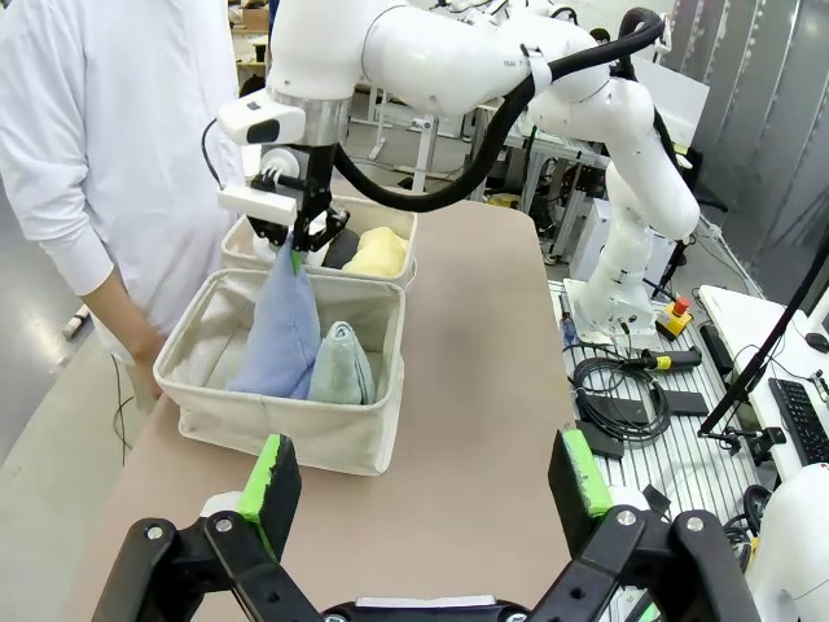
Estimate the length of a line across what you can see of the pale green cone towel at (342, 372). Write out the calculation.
True size ≈ 9.0 cm
Edges: (341, 404), (345, 322)
Size in the image = √((345 - 341)² + (404 - 322)²) = 82 px
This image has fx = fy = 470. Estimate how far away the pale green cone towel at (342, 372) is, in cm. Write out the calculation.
Depth = focal length × true size / size in the image = 470 × 9.0 / 82 = 51.6 cm
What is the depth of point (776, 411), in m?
0.836
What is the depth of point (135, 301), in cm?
65.8
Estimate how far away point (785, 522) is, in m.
0.339
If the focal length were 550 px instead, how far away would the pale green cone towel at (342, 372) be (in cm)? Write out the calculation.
Depth = focal length × true size / size in the image = 550 × 9.0 / 82 = 60.4 cm
